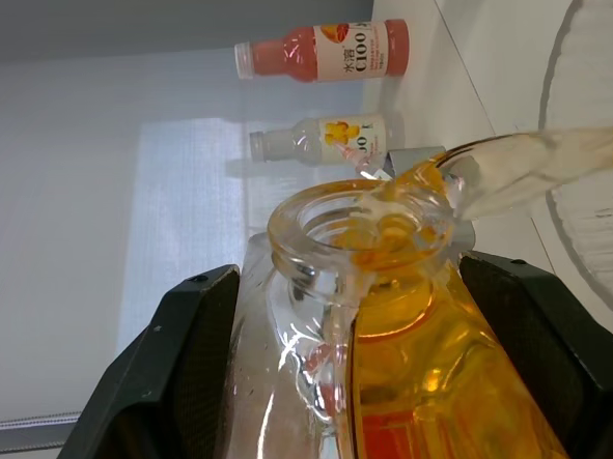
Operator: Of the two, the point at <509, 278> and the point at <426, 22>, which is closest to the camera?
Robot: the point at <509, 278>
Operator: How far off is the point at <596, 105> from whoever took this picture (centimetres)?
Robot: 17.9 centimeters
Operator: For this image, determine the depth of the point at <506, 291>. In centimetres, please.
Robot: 8.0 centimeters
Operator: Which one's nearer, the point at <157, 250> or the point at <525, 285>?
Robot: the point at <525, 285>
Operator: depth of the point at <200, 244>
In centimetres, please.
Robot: 77.8 centimeters
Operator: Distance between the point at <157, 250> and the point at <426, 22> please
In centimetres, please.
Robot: 59.7 centimeters
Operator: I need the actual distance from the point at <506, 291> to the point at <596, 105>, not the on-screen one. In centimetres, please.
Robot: 15.0 centimeters
